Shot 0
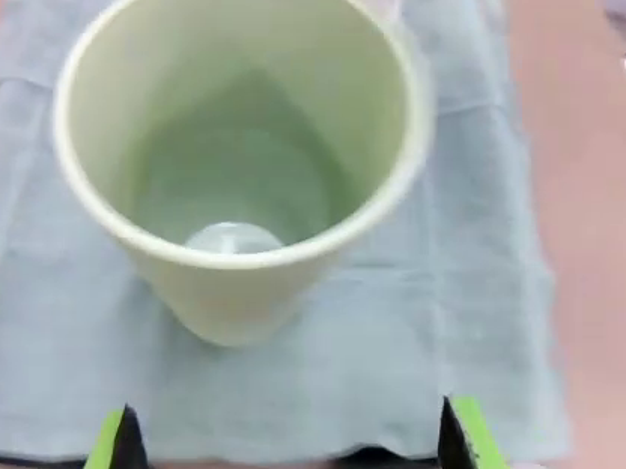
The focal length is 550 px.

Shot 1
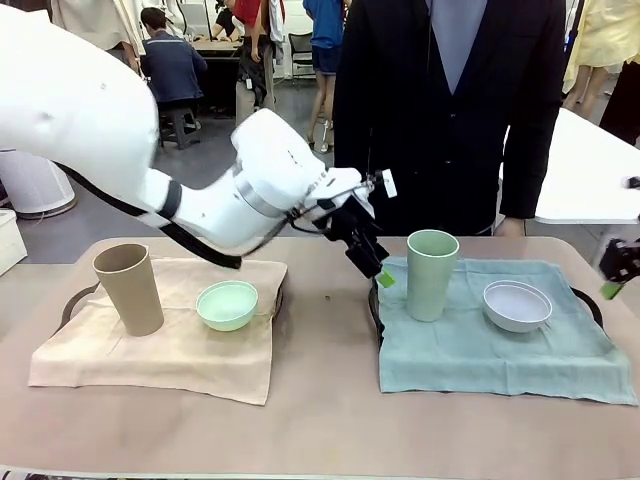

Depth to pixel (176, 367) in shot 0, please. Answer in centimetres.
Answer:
25.4
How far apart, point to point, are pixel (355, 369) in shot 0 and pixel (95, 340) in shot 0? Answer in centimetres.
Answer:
13.1
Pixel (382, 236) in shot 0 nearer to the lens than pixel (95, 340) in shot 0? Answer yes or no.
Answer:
No.
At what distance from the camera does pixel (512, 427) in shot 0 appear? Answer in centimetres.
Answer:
25.8
